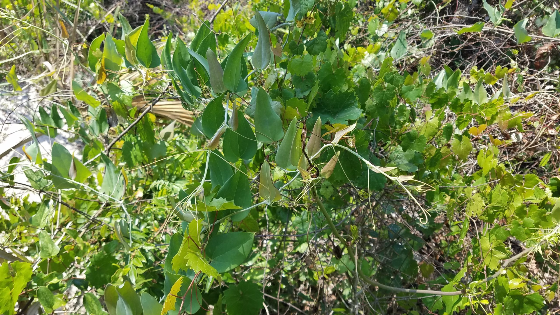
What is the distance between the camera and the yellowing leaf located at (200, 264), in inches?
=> Somewhere near 15.6 in.
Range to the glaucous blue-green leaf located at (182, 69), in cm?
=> 51.8 cm or so.
